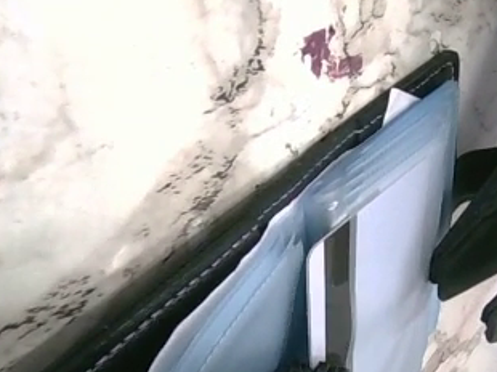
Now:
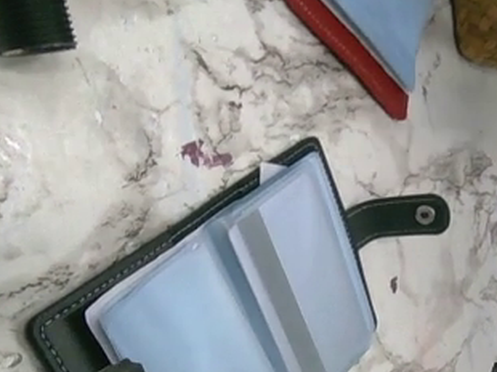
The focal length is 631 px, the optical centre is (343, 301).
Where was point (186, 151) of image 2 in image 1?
[309, 47]
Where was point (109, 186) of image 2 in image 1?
[184, 113]
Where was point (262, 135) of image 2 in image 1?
[404, 28]
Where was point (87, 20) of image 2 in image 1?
out of view
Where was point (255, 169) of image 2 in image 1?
[384, 90]
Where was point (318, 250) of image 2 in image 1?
[430, 223]
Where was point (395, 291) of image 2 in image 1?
hidden
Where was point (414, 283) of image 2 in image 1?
hidden
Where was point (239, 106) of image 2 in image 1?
out of view
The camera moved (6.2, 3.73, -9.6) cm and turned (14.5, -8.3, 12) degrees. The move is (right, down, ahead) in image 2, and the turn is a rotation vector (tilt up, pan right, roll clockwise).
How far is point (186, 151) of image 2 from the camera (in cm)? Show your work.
In image 1: (309, 47)
Lens distortion: small
Corrected for the turn = (309, 47) rotated by (-14.5, 8.3, -12) degrees = (367, 221)
Disparity in x = 367 - 186 = 181 px
Pixels from centre = 367 - 343 = 24 px
Depth = (focal length × move right - pixels from centre × move ahead) / disparity = (631 × 6.2 - 24 × (-9.6)) / 181 = (3912.2 - (-230.4)) / 181 = 4142.6 / 181 = 22.9 cm
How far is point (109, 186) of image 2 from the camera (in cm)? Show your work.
In image 1: (184, 113)
Lens distortion: small
Corrected for the turn = (184, 113) rotated by (-14.5, 8.3, -12) degrees = (265, 305)
Disparity in x = 265 - 109 = 156 px
Pixels from centre = 265 - 343 = -78 px
Depth = (focal length × move right - pixels from centre × move ahead) / disparity = (631 × 6.2 - (-78) × (-9.6)) / 156 = (3912.2 - 748.8) / 156 = 3163.4 / 156 = 20.3 cm
